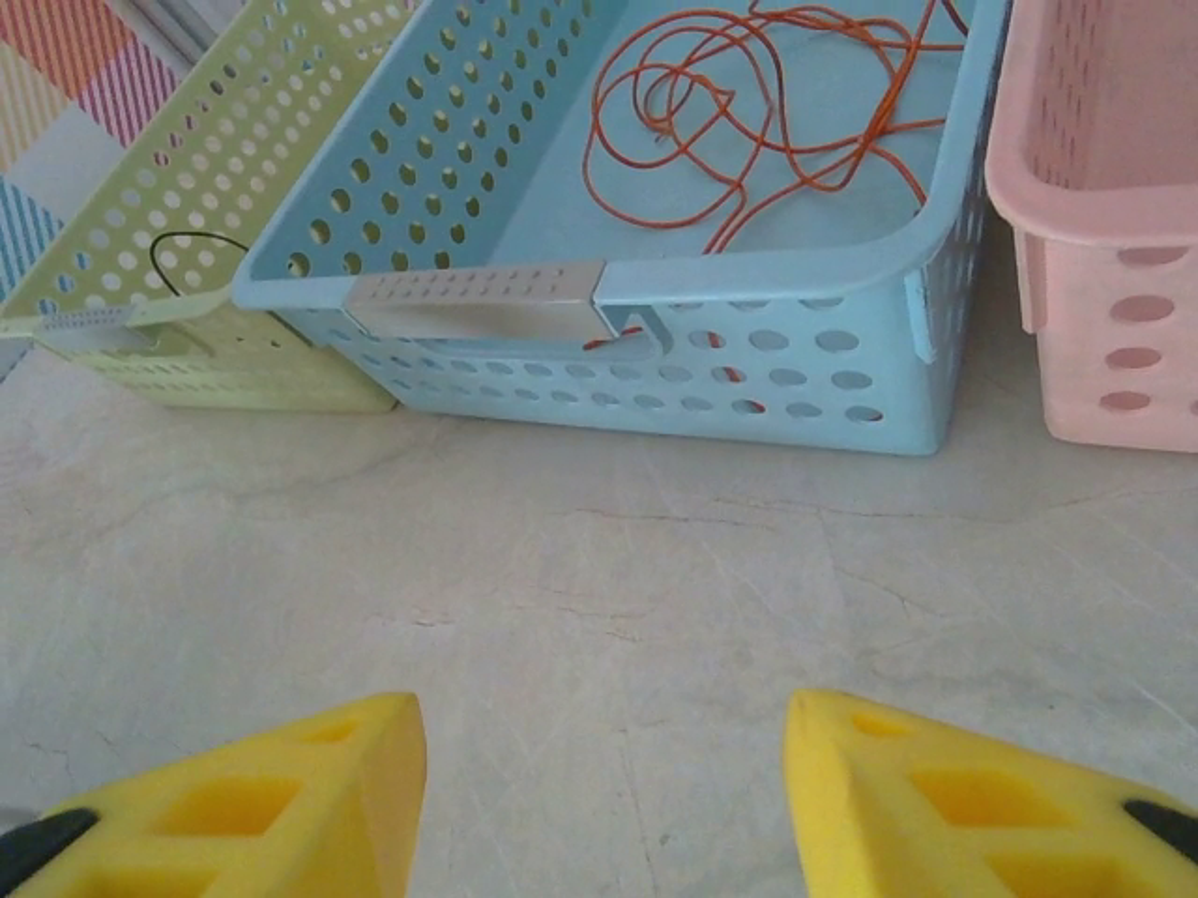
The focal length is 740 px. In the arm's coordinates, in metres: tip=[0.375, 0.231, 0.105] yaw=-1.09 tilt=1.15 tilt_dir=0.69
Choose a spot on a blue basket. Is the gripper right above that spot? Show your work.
Blue basket: at (470, 298)
Where the gripper would land: (782, 839)
Error right in the picture ≈ -0.033 m
Error up in the picture ≈ 0.099 m
Picture right, in the arm's axes = (cos(yaw), sin(yaw)) = (cos(-1.09), sin(-1.09)) = (0.462, -0.887)
Picture up, in the arm's axes = (-sin(yaw), cos(yaw)) = (0.887, 0.462)
Move = error right × picture right + error up × picture up = -0.033 × (0.462, -0.887) + 0.099 × (0.887, 0.462) = (0.073, 0.075) m
Goal = tip + move = (0.375, 0.231) + (0.073, 0.075) = (0.448, 0.306) m
Length of the move = √(0.073² + 0.075²) = 0.105 m
Lined up (within 0.02 m)? 0.105 ≥ 0.02, so no
